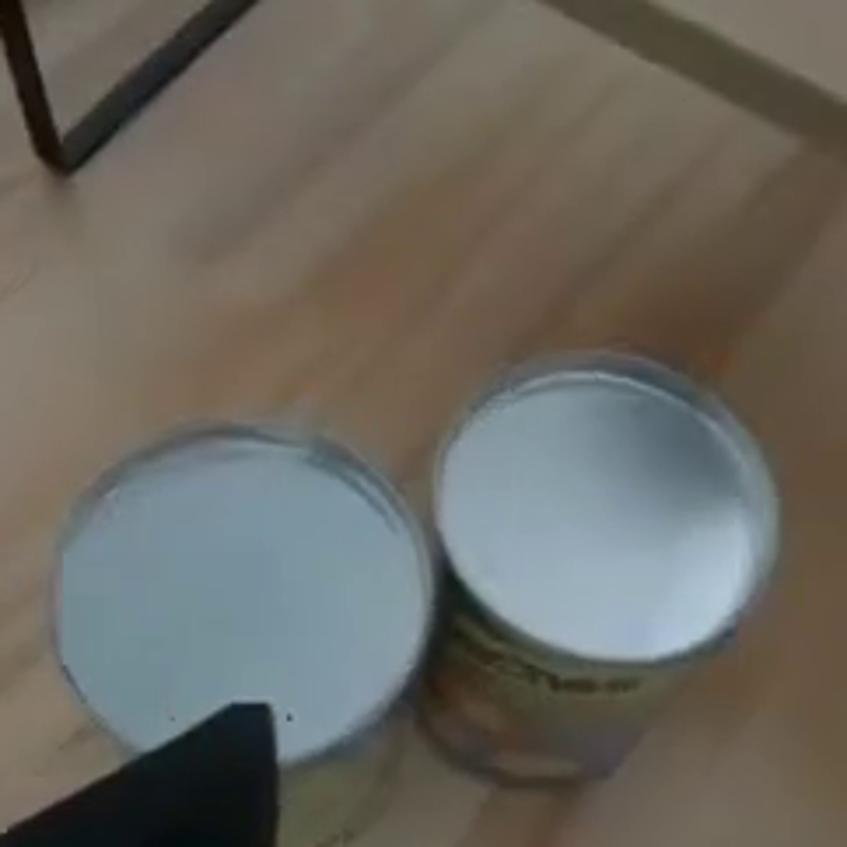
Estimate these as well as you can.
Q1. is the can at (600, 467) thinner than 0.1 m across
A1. yes

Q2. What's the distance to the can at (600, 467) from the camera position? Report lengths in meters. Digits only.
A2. 0.227

